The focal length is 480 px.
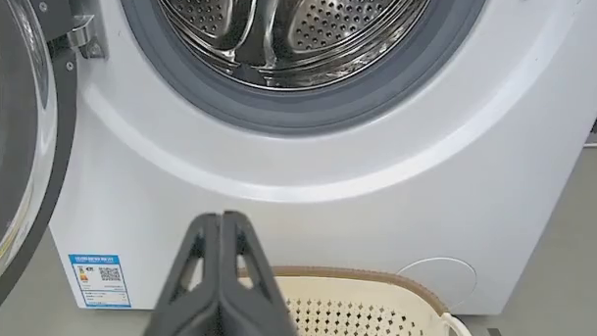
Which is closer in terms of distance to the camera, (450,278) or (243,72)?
(243,72)

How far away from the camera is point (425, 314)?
1.854ft

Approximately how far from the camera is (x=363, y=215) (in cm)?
57.7

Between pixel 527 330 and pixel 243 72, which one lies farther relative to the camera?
pixel 527 330

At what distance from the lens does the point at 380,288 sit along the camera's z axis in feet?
1.927

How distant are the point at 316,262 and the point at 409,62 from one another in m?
0.269

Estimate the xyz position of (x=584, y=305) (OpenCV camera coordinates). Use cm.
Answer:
(43.2, 21.1, 76.7)

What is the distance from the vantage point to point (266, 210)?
22.16 inches

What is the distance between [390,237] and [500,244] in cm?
13.6

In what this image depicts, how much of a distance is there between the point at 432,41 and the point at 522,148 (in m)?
0.155

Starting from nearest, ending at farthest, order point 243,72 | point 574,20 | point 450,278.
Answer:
point 574,20
point 243,72
point 450,278

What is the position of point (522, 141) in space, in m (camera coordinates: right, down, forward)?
(0.230, -0.026, 0.531)

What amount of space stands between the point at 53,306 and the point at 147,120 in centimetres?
39.8

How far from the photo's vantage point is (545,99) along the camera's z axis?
50.3cm

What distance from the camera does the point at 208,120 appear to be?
1.698 ft

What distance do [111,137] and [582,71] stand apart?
0.474 metres

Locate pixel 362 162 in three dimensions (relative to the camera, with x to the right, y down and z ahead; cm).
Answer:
(6.8, -0.5, 55.4)

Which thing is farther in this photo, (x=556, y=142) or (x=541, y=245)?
(x=541, y=245)

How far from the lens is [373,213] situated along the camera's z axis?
57.6 centimetres

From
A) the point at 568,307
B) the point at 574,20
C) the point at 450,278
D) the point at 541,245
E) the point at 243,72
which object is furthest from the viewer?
the point at 541,245

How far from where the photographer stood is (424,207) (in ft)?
1.886

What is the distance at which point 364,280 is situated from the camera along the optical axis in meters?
0.588
